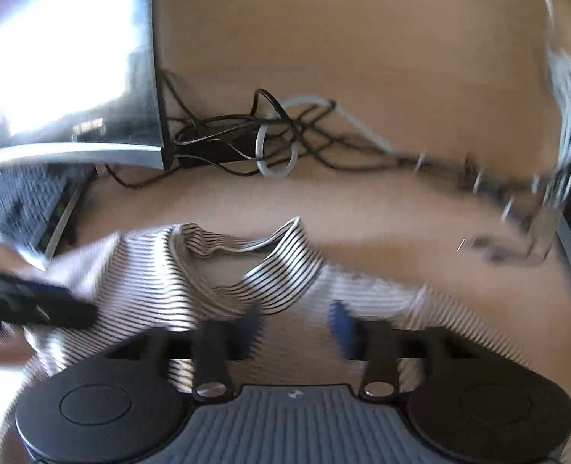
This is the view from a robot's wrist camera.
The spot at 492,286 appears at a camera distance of 0.197 meters.
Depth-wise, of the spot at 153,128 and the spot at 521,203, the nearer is the spot at 153,128.
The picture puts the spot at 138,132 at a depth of 0.181 meters.
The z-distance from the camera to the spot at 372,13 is 0.233 meters.
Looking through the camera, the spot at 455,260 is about 0.222 meters away.
